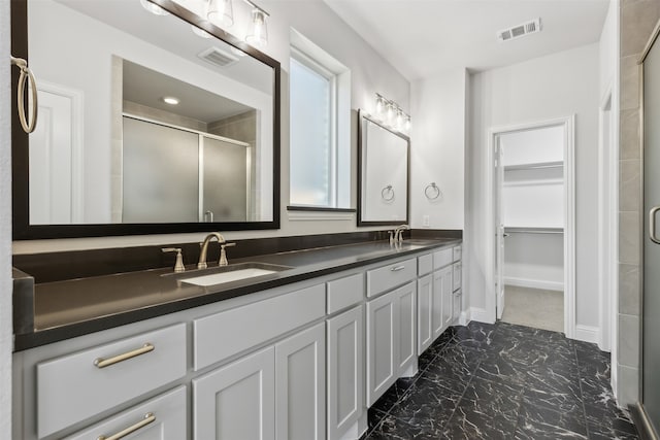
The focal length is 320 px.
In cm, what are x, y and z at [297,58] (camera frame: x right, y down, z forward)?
(-23, -117, 232)

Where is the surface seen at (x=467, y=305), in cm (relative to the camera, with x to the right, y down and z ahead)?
(145, 90, 338)

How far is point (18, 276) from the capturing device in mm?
580

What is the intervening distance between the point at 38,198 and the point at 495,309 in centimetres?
366

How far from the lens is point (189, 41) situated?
1510 mm

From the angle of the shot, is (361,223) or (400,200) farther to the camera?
(400,200)

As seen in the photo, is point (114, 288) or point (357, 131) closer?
point (114, 288)

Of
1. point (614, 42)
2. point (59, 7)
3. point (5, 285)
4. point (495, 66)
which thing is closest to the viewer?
point (5, 285)

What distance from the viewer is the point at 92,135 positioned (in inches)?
47.0

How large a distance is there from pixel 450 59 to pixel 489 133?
2.80 ft

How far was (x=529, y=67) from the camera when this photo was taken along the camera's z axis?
3.17m

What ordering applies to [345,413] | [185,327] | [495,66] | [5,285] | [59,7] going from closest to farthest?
[5,285], [185,327], [59,7], [345,413], [495,66]

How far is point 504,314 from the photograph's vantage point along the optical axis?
11.7 ft

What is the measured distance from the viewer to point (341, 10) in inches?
94.0

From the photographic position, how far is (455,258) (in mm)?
3064

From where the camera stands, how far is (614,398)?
1.97 m

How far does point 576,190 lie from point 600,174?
29 cm

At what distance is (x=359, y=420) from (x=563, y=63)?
11.5 ft

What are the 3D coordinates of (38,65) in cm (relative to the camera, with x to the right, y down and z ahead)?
(-98, -52, 108)

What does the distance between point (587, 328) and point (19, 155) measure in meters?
3.97

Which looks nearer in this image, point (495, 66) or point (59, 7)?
point (59, 7)

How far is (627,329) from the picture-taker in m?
1.85

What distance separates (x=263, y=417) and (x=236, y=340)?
1.04ft
